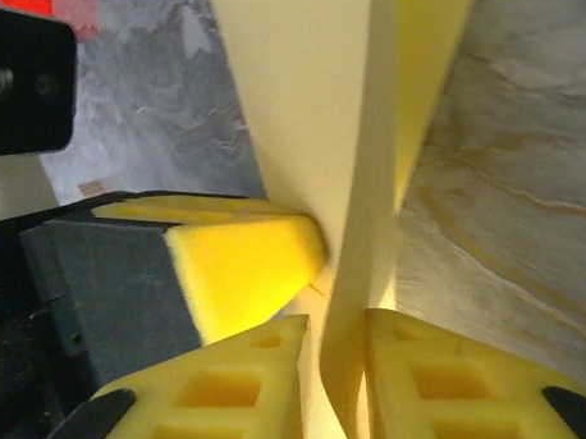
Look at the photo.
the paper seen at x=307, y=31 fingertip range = 6.7 cm
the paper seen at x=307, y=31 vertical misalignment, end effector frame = 4.6 cm up
